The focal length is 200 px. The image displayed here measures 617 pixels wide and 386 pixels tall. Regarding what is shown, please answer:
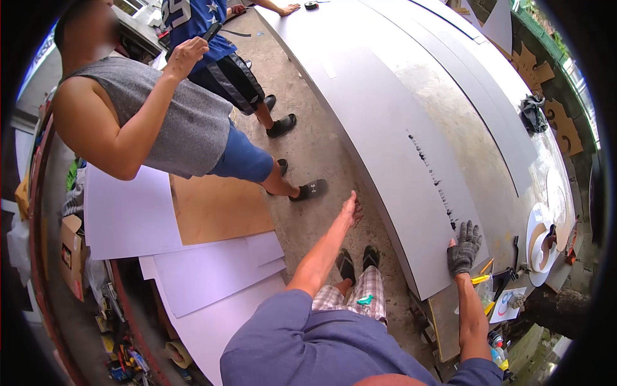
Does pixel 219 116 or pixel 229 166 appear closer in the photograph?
pixel 219 116

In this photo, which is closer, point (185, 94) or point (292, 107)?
point (185, 94)

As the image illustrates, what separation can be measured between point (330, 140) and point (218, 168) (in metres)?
0.983

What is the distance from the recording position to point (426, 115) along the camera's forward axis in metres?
0.563

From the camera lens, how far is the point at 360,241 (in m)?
1.286

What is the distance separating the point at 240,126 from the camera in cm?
164.6

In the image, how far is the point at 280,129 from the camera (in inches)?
58.21

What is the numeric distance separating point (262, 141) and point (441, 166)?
1340 mm

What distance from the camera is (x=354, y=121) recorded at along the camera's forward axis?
2.033 feet

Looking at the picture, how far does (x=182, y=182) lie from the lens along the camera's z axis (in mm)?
928

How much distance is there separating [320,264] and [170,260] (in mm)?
671

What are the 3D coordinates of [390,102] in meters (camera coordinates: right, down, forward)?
(0.310, -0.345, 0.596)

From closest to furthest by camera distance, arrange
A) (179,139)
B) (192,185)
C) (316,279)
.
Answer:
1. (316,279)
2. (179,139)
3. (192,185)

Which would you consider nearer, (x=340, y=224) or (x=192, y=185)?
(x=340, y=224)

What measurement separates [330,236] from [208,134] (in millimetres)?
476

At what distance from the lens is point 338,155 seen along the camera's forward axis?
1374 millimetres

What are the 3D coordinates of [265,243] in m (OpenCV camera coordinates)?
(-0.263, 0.301, 1.306)

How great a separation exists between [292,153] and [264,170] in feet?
2.411

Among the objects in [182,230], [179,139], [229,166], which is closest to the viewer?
[179,139]

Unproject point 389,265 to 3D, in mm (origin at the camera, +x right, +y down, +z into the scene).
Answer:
(595, 460, 1217)

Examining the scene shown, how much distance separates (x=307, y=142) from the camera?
1.477 meters

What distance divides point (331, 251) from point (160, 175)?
885 millimetres

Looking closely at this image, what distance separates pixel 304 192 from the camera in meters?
1.341
